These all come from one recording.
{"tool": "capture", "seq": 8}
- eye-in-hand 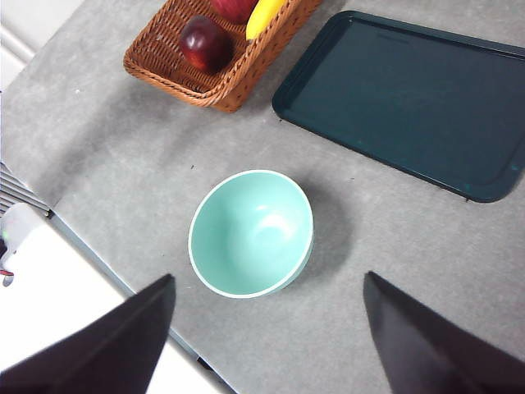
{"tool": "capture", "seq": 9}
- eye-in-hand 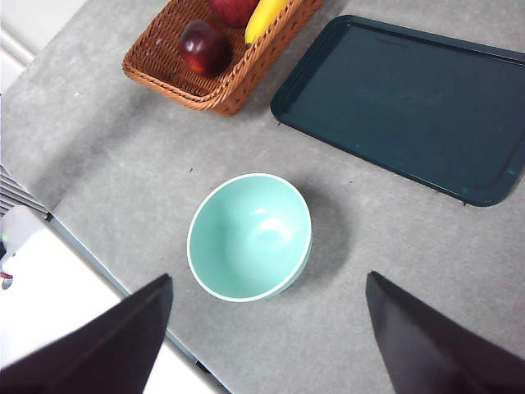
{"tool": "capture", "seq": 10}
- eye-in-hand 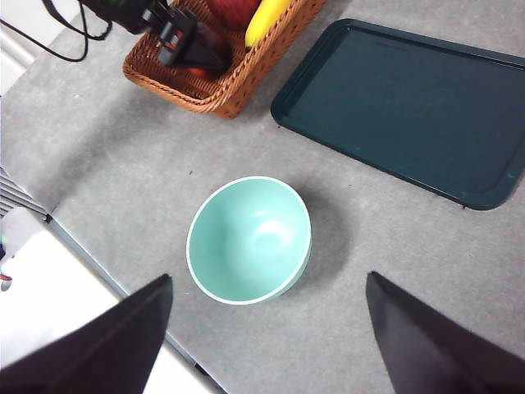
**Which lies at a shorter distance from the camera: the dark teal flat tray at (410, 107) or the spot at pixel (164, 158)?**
The dark teal flat tray at (410, 107).

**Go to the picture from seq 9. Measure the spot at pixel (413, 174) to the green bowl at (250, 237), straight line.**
17.1 cm.

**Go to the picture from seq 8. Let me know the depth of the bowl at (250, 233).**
38.4 cm.

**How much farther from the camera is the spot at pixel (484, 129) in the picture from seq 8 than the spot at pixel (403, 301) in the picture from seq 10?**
24.5 cm.

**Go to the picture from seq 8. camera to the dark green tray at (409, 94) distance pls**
38.6 cm.

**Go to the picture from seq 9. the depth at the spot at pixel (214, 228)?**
37.3 cm.

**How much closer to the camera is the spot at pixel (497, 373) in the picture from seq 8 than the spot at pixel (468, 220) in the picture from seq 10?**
25.6 cm.

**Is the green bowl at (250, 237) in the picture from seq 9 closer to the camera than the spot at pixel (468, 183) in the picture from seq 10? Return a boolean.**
False

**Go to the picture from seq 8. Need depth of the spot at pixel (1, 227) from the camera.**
53.2 cm.

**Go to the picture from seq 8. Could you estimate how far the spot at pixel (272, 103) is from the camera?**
44.5 cm.

